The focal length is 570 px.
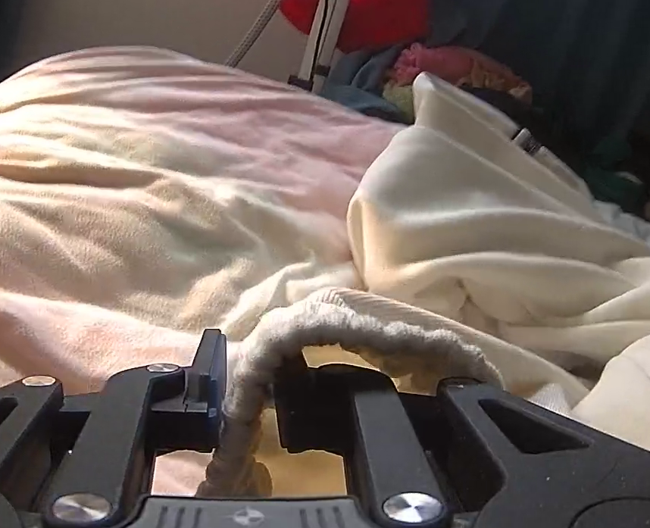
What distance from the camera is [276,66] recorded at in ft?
4.961

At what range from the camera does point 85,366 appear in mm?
222

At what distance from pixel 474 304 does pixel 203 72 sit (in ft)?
1.182

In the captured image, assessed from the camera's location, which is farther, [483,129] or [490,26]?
[490,26]

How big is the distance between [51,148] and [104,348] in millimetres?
181

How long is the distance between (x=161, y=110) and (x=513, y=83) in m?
1.196

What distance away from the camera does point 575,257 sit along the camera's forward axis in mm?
347

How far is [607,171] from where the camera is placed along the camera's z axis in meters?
1.224

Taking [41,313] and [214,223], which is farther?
[214,223]

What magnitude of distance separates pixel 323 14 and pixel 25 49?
3.689ft

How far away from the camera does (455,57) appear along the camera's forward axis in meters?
1.364

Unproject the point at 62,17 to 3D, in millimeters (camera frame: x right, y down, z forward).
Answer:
(-801, -756, 1491)

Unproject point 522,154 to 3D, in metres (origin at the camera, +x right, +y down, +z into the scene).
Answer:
(0.179, -0.094, 0.481)

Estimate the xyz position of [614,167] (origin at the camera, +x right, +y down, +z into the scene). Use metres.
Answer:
(0.732, -0.222, 1.270)

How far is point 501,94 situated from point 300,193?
902mm

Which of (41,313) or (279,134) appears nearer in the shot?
(41,313)

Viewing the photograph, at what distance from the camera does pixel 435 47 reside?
56.31 inches

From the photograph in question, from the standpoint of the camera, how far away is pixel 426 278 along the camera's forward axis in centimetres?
32.8

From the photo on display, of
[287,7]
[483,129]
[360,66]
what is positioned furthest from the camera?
[360,66]

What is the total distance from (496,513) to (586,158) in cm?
136.2

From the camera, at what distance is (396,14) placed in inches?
48.55

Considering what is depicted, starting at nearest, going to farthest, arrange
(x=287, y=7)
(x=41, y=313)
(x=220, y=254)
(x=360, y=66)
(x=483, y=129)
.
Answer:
1. (x=41, y=313)
2. (x=220, y=254)
3. (x=483, y=129)
4. (x=287, y=7)
5. (x=360, y=66)

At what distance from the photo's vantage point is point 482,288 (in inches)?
13.09
